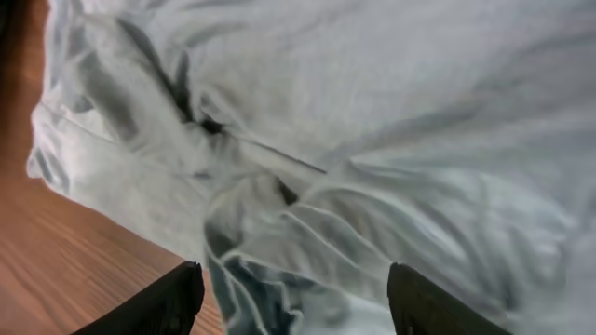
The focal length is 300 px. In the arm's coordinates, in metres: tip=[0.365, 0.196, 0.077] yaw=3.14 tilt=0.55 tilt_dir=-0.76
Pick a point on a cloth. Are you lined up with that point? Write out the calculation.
Cloth: at (400, 107)
Going straight down, the gripper lands at: (342, 233)
Error right in the image ≈ 0.022 m
Error up in the image ≈ 0.062 m
Image right, in the arm's axes = (cos(yaw), sin(yaw)) = (cos(3.14), sin(3.14)) = (-1.000, 0.002)
Image up, in the arm's axes = (-sin(yaw), cos(yaw)) = (-0.002, -1.000)
Move = error right * image right + error up * image up = 0.022 * (-1.000, 0.002) + 0.062 * (-0.002, -1.000) = (-0.022, -0.062) m
Target = tip + move = (0.365, 0.196) + (-0.022, -0.062) = (0.343, 0.134) m
Distance to move = sqrt((-0.022)^2 + (-0.062)^2) = 0.066 m
Lined up (within 0.02 m)? 0.066 >= 0.02, so no
